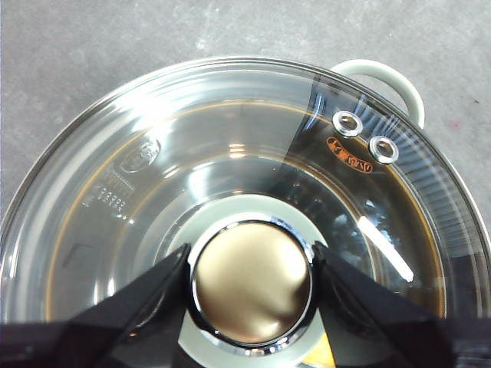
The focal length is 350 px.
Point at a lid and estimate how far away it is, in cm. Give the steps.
Location: (198, 145)
Opposite edges: (18, 191), (463, 186)
Apparent size = √((463 - 18)² + (191 - 186)²) = 445 px
Real size ≈ 21.7 cm
Distance = focal length · real size / apparent size = 350 · 21.7 / 445 = 17.1 cm
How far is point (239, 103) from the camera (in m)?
0.188
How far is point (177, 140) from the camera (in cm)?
18.5
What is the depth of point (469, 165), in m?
0.338
